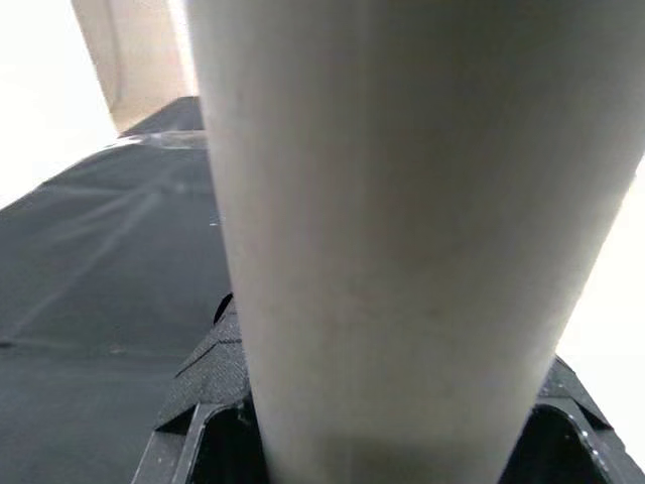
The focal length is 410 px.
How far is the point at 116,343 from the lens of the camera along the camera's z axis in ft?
0.864

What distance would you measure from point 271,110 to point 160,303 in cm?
28.4

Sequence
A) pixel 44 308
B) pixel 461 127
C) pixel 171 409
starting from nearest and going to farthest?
pixel 461 127
pixel 171 409
pixel 44 308

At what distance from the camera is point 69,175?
1.644 feet

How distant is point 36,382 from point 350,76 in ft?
0.926

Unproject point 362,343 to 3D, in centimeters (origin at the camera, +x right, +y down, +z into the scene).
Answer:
(0.5, 1.3, 5.1)

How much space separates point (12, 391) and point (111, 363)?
0.171 feet

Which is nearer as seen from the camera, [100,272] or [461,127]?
[461,127]

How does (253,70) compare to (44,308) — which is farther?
(44,308)

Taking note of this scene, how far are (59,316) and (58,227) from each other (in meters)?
0.145

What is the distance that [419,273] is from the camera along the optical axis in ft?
0.149

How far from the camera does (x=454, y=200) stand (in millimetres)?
41

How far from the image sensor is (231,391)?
61mm

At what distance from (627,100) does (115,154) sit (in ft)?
2.036

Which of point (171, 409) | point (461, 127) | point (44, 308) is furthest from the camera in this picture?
point (44, 308)

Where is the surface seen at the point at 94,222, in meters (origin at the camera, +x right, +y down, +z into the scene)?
(-0.227, -0.015, 0.401)

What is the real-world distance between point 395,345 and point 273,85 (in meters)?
0.033

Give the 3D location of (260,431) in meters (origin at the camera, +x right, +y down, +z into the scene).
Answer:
(-0.009, 0.029, 0.060)

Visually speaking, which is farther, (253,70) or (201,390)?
(201,390)

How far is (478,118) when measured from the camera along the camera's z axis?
0.124 ft

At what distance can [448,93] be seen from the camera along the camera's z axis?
37mm

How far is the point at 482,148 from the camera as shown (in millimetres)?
39

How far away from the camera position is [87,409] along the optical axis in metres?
0.221
